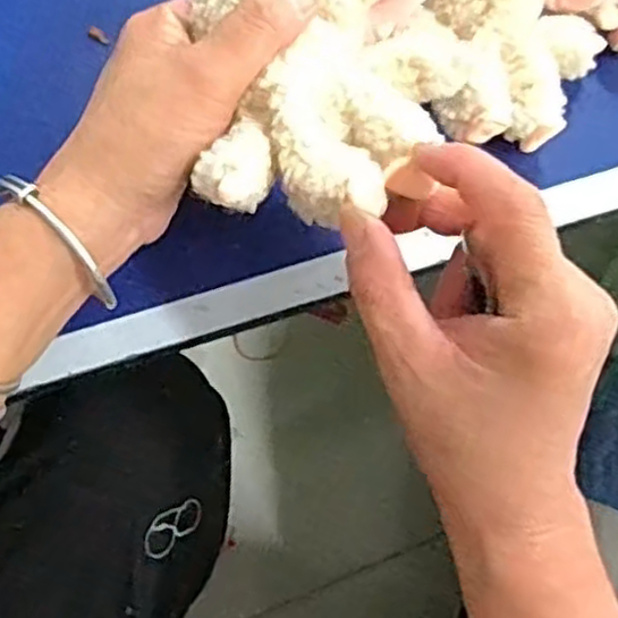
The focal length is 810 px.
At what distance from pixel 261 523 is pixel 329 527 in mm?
73

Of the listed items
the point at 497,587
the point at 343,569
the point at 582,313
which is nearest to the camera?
the point at 582,313

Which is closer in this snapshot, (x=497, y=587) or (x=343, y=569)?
(x=497, y=587)

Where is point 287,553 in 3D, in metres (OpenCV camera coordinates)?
(-0.026, 0.253, 0.878)

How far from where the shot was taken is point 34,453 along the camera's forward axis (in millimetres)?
442

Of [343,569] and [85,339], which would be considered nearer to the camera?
[85,339]

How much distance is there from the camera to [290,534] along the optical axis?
0.882m

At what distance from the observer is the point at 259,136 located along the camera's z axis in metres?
0.303

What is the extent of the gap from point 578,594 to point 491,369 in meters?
0.091

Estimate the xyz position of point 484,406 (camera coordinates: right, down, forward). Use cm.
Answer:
(5.8, 3.2, 28.8)

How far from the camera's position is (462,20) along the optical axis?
379 millimetres

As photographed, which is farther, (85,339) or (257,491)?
(257,491)

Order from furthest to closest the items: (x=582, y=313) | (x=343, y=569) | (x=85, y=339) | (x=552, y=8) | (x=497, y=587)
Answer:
(x=343, y=569) → (x=552, y=8) → (x=85, y=339) → (x=497, y=587) → (x=582, y=313)

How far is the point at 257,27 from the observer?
0.967 feet

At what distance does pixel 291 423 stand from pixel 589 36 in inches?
22.46

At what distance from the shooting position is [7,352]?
0.993ft

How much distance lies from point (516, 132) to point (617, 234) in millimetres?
462

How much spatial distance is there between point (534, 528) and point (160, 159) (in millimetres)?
186

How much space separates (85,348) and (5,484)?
0.131m

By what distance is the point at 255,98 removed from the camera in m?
0.310

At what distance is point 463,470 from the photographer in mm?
299

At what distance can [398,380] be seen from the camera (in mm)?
293

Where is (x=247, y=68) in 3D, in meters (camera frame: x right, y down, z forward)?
(-0.023, -0.091, 0.299)
